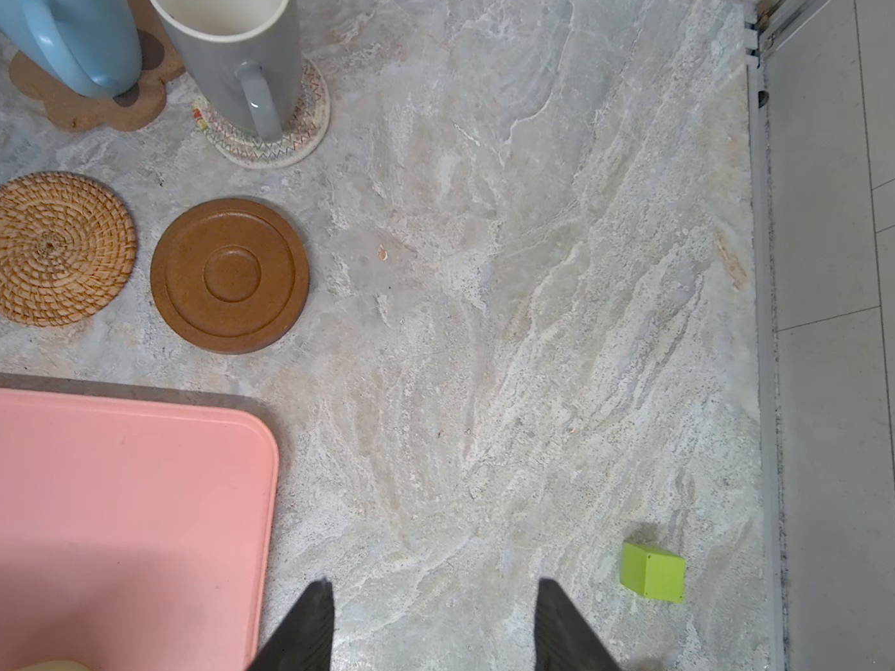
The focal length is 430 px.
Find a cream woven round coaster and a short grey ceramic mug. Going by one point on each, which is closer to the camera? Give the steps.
Cream woven round coaster: at (54, 240), depth ~ 30.9 cm
Short grey ceramic mug: at (238, 61), depth ~ 24.9 cm
Depths: 24.9 < 30.9
Closer to the camera: short grey ceramic mug
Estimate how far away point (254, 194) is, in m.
0.34
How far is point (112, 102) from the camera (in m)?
0.33
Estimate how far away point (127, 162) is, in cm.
32.9
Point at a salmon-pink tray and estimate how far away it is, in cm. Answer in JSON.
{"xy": [45, 526], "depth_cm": 28.5}
